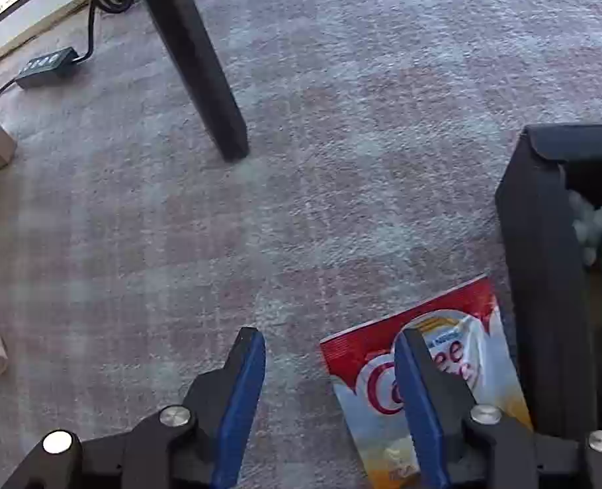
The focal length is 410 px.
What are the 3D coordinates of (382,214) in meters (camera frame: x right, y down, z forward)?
(0.028, -0.010, 0.140)

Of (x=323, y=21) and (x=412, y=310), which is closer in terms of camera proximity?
(x=412, y=310)

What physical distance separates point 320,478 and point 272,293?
66 mm

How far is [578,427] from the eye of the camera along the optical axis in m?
0.07

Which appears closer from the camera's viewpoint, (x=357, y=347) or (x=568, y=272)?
(x=568, y=272)

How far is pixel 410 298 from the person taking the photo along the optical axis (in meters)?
0.13

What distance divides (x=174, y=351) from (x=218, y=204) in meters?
0.06

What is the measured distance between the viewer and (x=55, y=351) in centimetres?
15.9

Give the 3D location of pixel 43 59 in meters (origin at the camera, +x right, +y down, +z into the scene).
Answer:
(-0.172, -0.119, 0.209)

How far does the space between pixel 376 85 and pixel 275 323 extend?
0.10 meters

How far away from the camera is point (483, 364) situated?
114mm

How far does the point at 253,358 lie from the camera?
0.10 meters

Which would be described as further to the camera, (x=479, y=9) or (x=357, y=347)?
(x=479, y=9)

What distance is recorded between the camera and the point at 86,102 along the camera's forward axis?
0.657 ft

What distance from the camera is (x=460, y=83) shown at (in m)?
0.15

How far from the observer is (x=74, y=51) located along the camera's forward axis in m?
0.21

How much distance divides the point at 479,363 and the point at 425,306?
26mm

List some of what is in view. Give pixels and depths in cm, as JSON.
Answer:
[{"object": "container", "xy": [538, 256], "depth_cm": 9.0}, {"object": "red coffee sachet", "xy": [379, 388], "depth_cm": 12.3}]
